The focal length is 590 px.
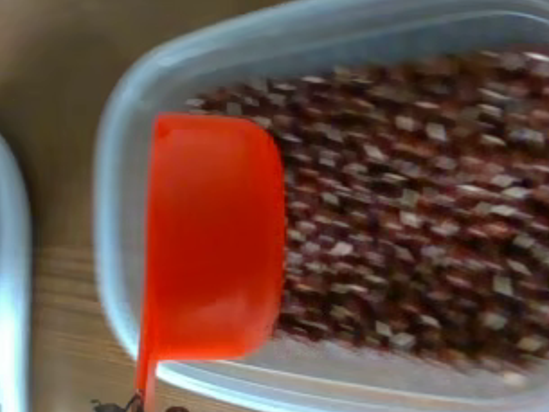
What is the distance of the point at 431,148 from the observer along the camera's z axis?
0.183 metres

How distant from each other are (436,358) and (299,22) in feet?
0.340

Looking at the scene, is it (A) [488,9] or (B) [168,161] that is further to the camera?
(A) [488,9]

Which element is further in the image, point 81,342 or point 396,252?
point 81,342

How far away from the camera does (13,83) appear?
1.152 ft

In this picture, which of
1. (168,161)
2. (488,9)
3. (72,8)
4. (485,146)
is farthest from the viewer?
(72,8)

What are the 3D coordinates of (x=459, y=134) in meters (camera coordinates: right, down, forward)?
(0.051, -0.020, 0.180)

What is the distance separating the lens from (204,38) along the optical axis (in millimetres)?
190

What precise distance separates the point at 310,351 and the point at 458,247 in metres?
0.055

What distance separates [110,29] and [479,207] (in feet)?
0.723

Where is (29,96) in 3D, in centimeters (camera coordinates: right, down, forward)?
(-15.2, -6.9, 34.4)

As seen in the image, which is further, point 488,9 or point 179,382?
point 179,382

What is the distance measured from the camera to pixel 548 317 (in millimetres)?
166

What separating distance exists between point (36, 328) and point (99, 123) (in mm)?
132

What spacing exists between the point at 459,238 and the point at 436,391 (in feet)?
0.141

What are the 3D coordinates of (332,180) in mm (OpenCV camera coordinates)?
(17, -8, 195)

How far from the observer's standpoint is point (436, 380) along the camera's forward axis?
6.75 inches

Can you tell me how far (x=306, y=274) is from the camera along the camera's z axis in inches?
7.78

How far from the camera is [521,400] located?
0.499 ft

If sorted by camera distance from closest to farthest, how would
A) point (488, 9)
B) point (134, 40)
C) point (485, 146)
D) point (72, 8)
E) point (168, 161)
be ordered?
point (168, 161)
point (488, 9)
point (485, 146)
point (134, 40)
point (72, 8)

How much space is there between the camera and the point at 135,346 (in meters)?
0.199

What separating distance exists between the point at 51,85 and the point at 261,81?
7.21 inches

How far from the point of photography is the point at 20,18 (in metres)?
0.350
